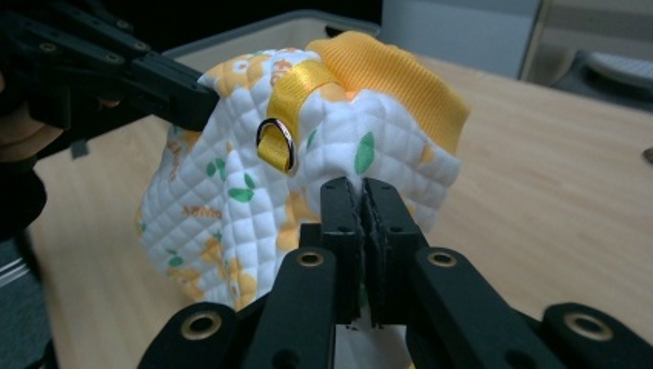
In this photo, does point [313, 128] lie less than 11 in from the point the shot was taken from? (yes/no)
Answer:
yes
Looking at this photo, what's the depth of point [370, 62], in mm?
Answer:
Approximately 132 mm.
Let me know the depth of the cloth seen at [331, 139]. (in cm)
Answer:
It's 11.1 cm away.
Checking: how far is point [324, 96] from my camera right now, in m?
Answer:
Roughly 0.117 m.
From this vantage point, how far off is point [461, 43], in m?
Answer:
Somewhere near 1.387 m.
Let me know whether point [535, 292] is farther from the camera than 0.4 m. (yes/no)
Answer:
no
